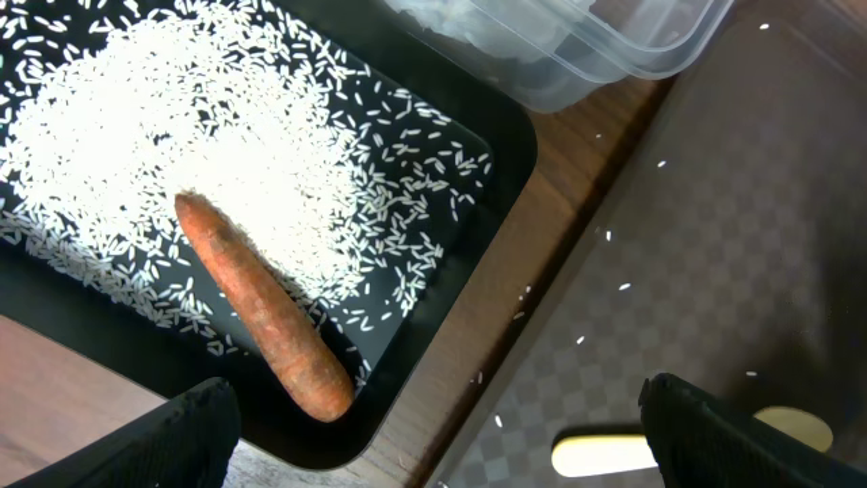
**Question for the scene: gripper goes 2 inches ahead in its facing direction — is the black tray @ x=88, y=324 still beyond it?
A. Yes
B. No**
A.

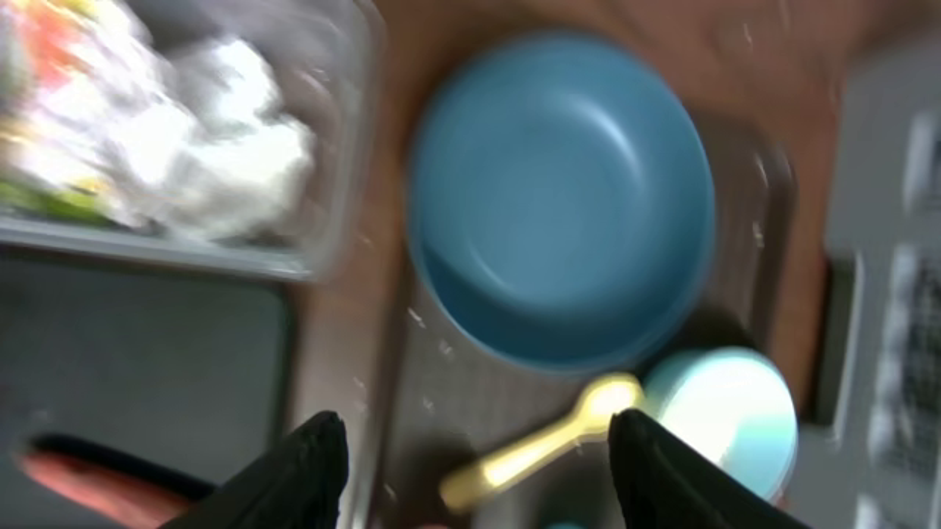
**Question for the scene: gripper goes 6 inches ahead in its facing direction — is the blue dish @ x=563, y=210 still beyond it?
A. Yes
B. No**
A.

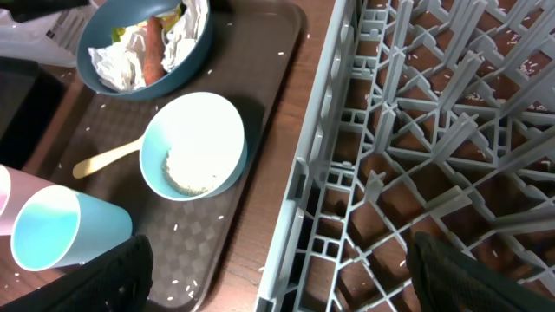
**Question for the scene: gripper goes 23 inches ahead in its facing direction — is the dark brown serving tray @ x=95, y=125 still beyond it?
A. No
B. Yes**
A.

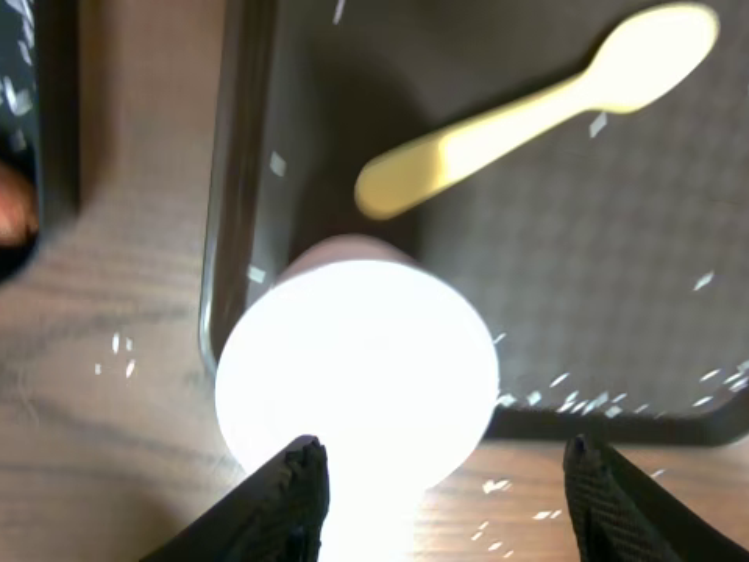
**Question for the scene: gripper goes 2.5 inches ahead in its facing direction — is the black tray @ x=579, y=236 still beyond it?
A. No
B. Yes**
B.

